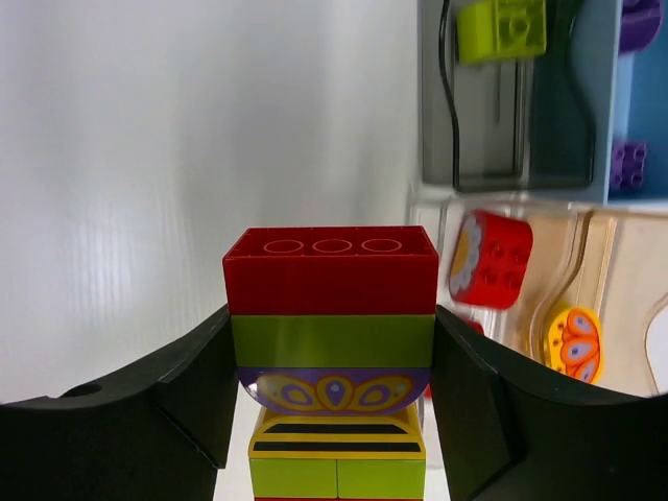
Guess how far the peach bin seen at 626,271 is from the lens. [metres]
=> Around 0.308 metres.
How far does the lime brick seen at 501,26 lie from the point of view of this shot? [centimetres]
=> Around 24.3 centimetres.
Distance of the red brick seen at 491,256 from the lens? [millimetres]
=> Around 247 millimetres.
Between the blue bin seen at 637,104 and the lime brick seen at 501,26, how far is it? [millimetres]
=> Around 115 millimetres.
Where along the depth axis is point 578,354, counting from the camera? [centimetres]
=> Around 27.6 centimetres.
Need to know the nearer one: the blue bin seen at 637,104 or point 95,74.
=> Point 95,74.
